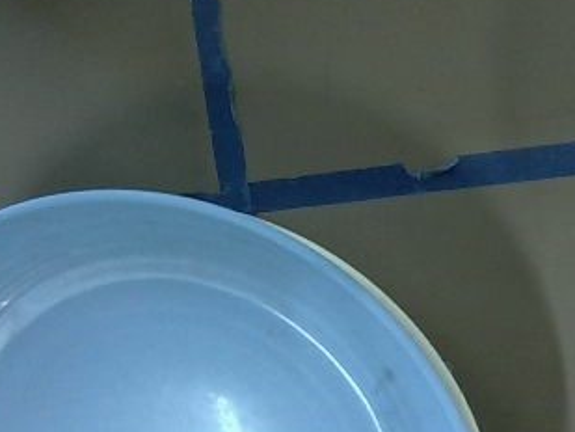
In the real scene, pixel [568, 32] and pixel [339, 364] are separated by 4.6 inches, point to point.
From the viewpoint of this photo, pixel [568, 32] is 9.5 inches away.
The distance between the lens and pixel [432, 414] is 9.5 inches.
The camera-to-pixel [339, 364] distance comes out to 10.1 inches.
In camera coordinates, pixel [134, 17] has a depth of 10.9 inches.
